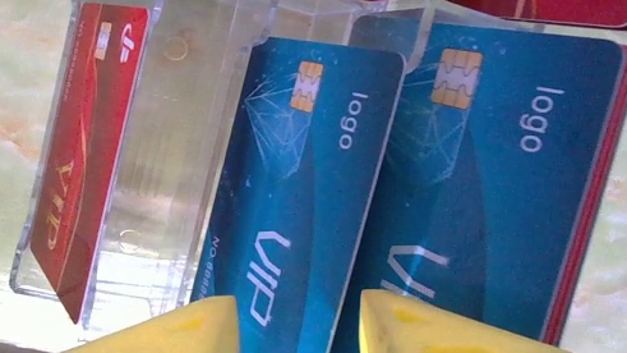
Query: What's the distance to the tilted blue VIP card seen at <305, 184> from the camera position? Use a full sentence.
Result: The distance from the camera to the tilted blue VIP card seen at <305, 184> is 10.7 centimeters.
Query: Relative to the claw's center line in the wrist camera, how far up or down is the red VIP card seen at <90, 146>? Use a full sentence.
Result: From the hand camera's perspective, the red VIP card seen at <90, 146> is offset from the gripper centerline by 0.6 centimeters up.
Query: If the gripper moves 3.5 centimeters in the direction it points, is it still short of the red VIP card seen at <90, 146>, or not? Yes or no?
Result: Yes
